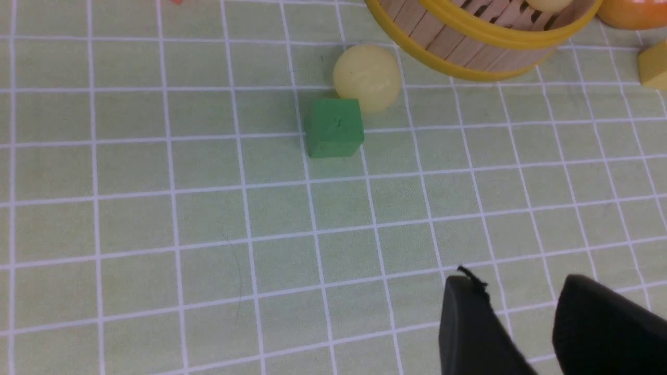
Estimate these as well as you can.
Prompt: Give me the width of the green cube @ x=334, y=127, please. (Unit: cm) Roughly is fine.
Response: around 4 cm

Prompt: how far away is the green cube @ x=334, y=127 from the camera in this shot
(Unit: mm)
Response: around 339 mm

